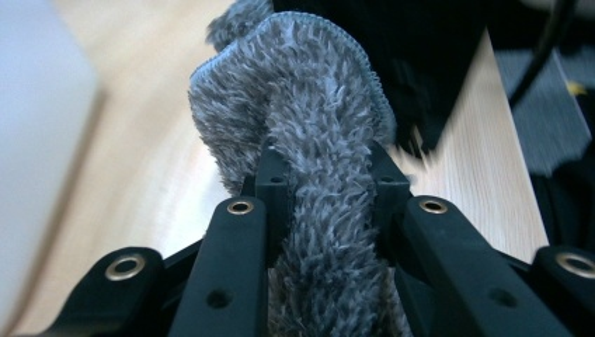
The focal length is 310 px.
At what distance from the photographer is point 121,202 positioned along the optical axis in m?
0.207

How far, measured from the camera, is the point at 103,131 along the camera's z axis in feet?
0.838

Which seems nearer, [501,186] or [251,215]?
[251,215]

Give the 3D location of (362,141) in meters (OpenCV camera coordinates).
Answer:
(0.019, -0.008, 0.090)

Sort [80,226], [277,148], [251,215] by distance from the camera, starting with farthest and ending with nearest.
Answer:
[80,226], [277,148], [251,215]

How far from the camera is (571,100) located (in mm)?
1201

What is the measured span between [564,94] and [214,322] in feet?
5.372

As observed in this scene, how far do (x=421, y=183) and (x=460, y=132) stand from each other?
2.27 inches

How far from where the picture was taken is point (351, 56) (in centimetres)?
9.5

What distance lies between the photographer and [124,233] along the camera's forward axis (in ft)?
0.630

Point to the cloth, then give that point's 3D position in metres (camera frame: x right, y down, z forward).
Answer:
[295, 90], at (-0.001, -0.024, 0.094)

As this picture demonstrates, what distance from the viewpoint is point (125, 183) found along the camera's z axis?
0.716ft

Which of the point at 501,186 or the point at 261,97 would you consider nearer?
the point at 261,97

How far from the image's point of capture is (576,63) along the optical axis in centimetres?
134.0

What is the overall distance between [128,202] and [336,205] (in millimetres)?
178

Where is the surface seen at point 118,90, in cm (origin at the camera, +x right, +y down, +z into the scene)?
(-17.1, -7.5, 29.0)

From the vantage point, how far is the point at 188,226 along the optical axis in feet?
0.629

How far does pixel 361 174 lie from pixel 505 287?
0.042m
